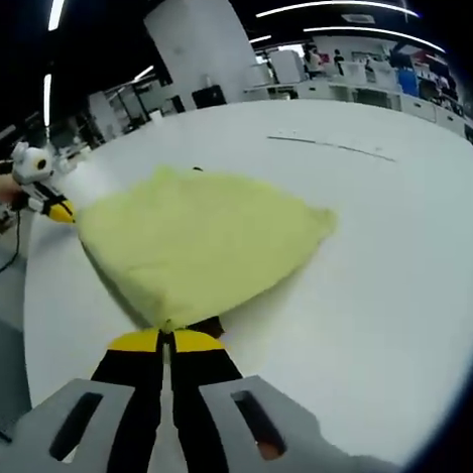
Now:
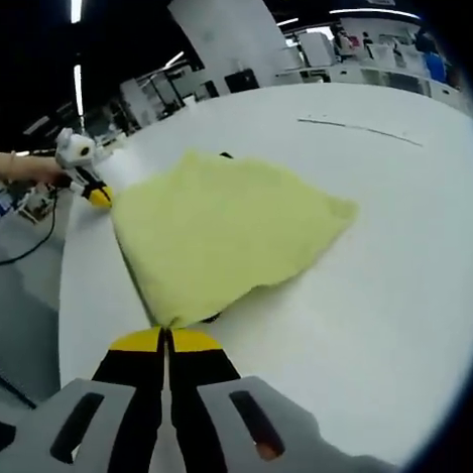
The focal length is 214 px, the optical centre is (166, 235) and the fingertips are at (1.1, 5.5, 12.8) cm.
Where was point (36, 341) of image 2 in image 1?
[2, 366]
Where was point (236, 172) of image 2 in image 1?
[212, 185]
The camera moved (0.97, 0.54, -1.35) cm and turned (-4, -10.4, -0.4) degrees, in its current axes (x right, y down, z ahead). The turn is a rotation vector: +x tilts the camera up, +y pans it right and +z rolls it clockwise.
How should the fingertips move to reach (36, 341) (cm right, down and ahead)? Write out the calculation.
Same point in image 1: (2, 366)
Lens distortion: too large to triangulate
Estimated depth ≈ 21.7 cm
Right of the camera ≈ -17.0 cm
Down from the camera ≈ 13.9 cm
From the fingertips = (right, down, depth) - fingertips = (-17.0, 13.9, 21.7) - (1.1, 5.5, 12.8) = (-18.1, 8.4, 8.9) cm
Is that point where the fingertips would close? no
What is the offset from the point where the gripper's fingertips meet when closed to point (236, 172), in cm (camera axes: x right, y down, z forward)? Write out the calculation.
Same point in image 1: (212, 185)
Lens distortion: too large to triangulate
Estimated depth ≈ 27.0 cm
Right of the camera ≈ 9.4 cm
Down from the camera ≈ -8.5 cm
From the fingertips = (right, down, depth) - fingertips = (9.4, -8.5, 27.0) - (1.1, 5.5, 12.8) = (8.3, -14.0, 14.2) cm
Is that point where the fingertips would close? no
